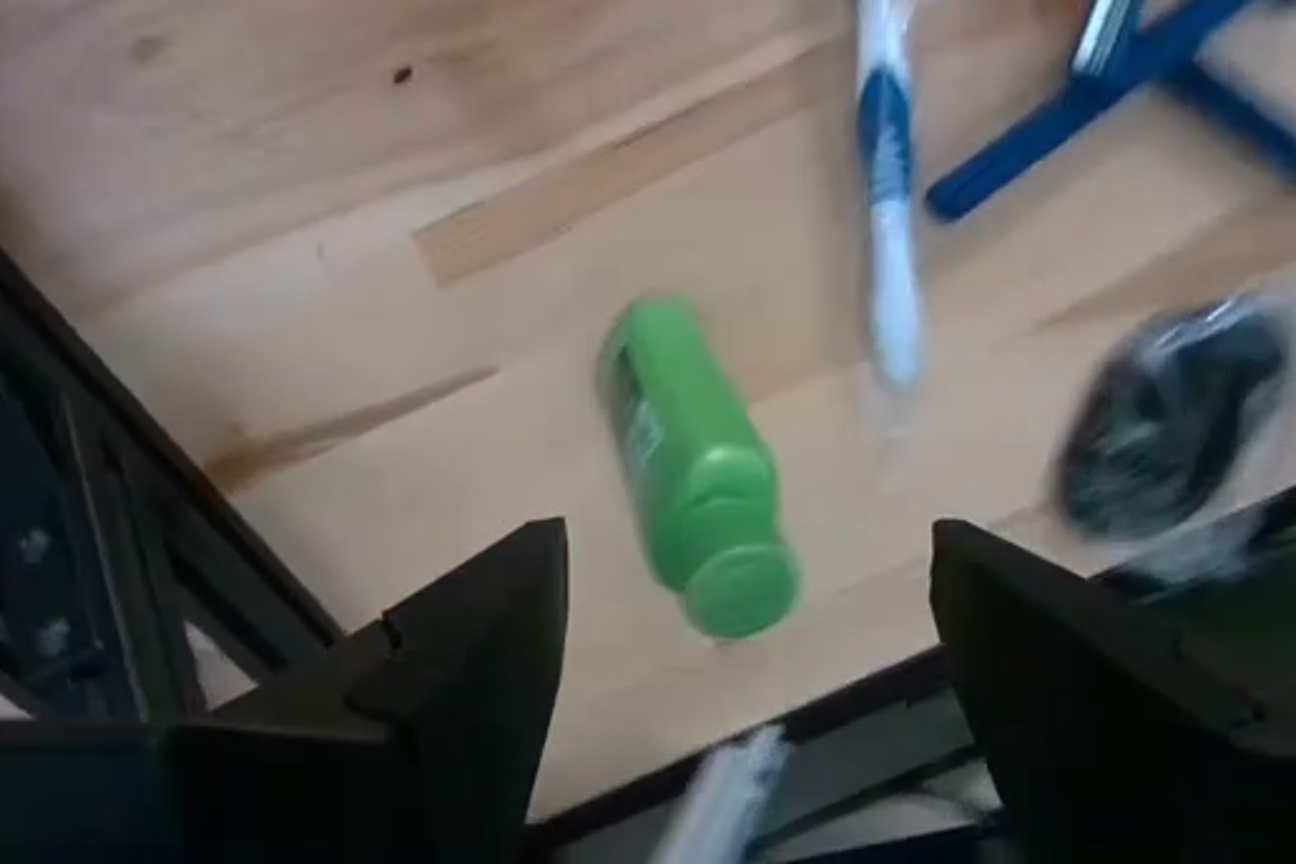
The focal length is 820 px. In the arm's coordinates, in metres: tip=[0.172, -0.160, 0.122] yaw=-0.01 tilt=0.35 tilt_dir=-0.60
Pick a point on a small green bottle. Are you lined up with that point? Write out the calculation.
Small green bottle: at (702, 470)
Where the gripper would land: (571, 256)
Error right in the picture ≈ 0.010 m
Error up in the picture ≈ -0.018 m
Picture right, in the arm's axes = (cos(yaw), sin(yaw)) = (cos(-0.01), sin(-0.01)) = (1.000, -0.010)
Picture up, in the arm's axes = (-sin(yaw), cos(yaw)) = (0.010, 1.000)
Move = error right * picture right + error up * picture up = 0.010 * (1.000, -0.010) + (-0.018) * (0.010, 1.000) = (0.010, -0.018) m
New position = tip + move = (0.172, -0.160) + (0.010, -0.018) = (0.182, -0.178) m
Distance to move = sqrt(0.010^2 + (-0.018)^2) = 0.021 m
Lined up (within 0.02 m)? 0.021 >= 0.02, so no
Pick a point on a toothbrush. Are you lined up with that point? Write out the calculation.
Toothbrush: at (880, 26)
Where the gripper would land: (571, 256)
Error right in the picture ≈ 0.076 m
Error up in the picture ≈ 0.054 m
Picture right, in the arm's axes = (cos(yaw), sin(yaw)) = (cos(-0.01), sin(-0.01)) = (1.000, -0.010)
Picture up, in the arm's axes = (-sin(yaw), cos(yaw)) = (0.010, 1.000)
Move = error right * picture right + error up * picture up = 0.076 * (1.000, -0.010) + 0.054 * (0.010, 1.000) = (0.077, 0.053) m
New position = tip + move = (0.172, -0.160) + (0.077, 0.053) = (0.249, -0.107) m
Distance to move = sqrt(0.077^2 + 0.053^2) = 0.093 m
Lined up (within 0.02 m)? 0.093 >= 0.02, so no
